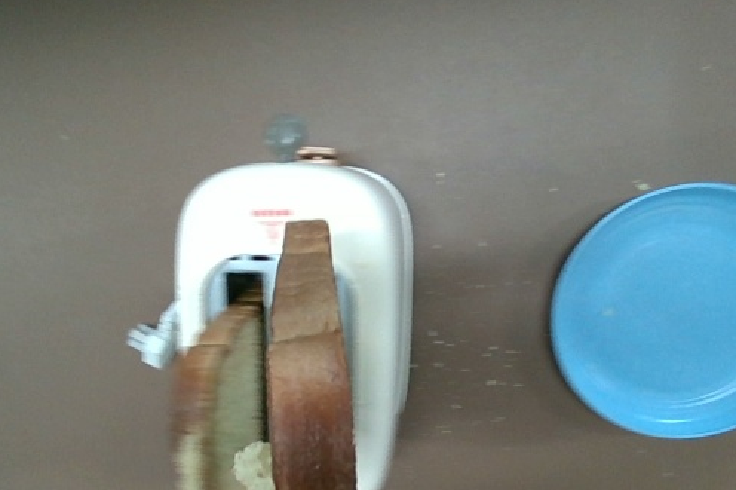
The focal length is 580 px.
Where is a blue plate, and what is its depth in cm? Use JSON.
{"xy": [689, 297], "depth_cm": 44.3}
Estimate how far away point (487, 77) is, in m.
0.44
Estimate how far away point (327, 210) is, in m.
0.31
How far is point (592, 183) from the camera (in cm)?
44.2
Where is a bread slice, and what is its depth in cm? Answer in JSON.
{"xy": [309, 377], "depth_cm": 12.5}
